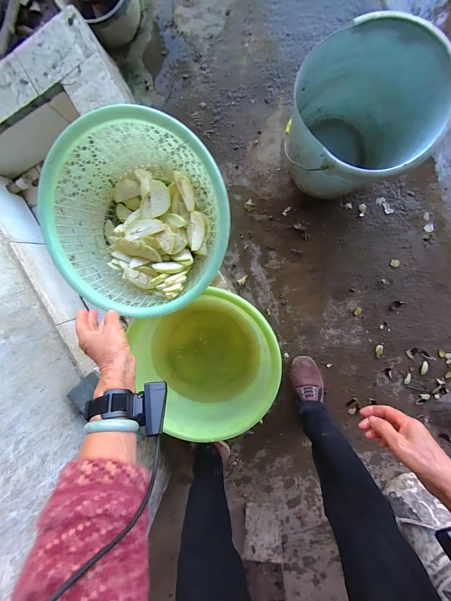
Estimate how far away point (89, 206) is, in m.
0.375
